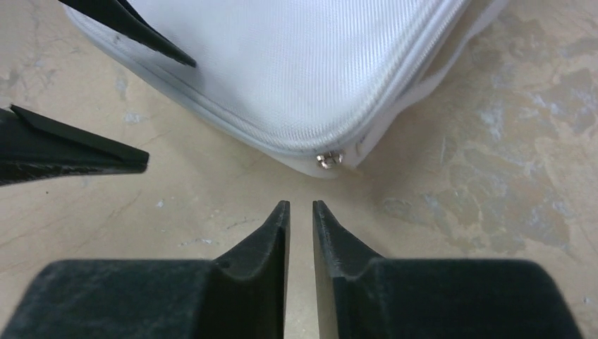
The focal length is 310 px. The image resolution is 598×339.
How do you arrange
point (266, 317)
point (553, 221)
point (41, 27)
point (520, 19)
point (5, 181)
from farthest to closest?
point (41, 27)
point (520, 19)
point (553, 221)
point (5, 181)
point (266, 317)

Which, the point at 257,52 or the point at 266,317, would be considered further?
the point at 257,52

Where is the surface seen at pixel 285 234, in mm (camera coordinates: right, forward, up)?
(-7, 114, -22)

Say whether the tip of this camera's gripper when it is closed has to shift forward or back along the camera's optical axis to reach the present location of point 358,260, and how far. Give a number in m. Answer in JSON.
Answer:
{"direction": "back", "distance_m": 0.072}

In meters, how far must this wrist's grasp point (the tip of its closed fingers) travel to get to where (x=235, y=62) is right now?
0.082

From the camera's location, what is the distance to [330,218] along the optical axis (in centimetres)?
11.8

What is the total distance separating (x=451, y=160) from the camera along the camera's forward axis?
213mm

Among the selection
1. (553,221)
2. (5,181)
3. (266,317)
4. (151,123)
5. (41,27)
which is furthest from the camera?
(41,27)

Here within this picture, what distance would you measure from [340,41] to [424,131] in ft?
0.350

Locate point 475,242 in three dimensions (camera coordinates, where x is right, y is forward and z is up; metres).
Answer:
(0.114, 0.202, -0.045)

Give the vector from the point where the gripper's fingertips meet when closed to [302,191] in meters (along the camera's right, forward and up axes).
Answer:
(0.000, 0.084, 0.002)

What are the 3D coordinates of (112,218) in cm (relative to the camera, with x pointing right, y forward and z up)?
(-17.1, 26.9, -3.9)

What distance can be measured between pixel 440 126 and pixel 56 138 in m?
0.226

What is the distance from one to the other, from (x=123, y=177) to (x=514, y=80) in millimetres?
321

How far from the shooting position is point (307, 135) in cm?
13.9

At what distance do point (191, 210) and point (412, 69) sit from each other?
7.84 inches

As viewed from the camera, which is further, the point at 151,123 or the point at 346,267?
the point at 151,123

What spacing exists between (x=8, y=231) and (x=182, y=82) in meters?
0.279

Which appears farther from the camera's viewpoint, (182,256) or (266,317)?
(182,256)

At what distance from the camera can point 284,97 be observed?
0.147 m

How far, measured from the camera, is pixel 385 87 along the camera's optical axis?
0.438ft

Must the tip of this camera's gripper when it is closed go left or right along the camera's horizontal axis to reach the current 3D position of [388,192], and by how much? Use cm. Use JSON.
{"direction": "right", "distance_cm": 6.1}

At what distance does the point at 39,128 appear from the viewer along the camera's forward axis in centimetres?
14.0

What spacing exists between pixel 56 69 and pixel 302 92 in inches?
12.23

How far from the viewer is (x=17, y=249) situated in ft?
0.949

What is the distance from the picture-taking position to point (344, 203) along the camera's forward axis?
226mm

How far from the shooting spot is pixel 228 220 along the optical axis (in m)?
0.244
